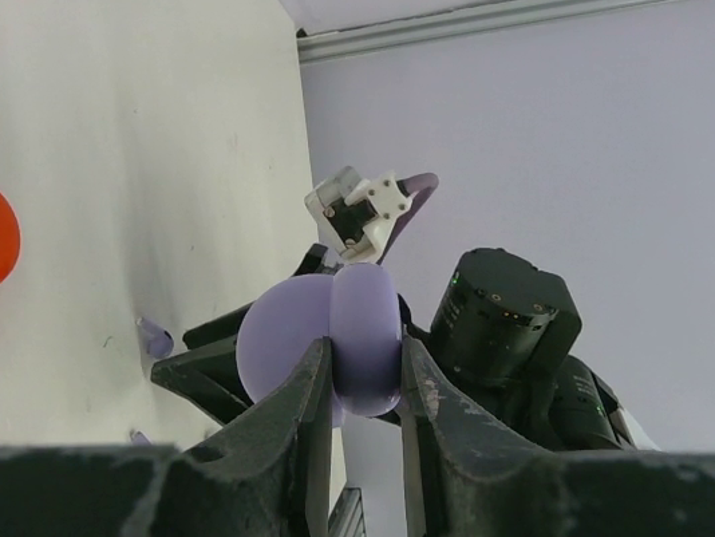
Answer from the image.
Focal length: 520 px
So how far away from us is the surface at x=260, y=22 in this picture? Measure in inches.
24.8

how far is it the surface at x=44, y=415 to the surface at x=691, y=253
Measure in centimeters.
82.1

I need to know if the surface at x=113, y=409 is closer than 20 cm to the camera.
Nope.

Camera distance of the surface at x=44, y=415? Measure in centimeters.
25.4

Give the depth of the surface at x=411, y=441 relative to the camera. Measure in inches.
3.1

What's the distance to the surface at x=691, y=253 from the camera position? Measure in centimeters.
75.2

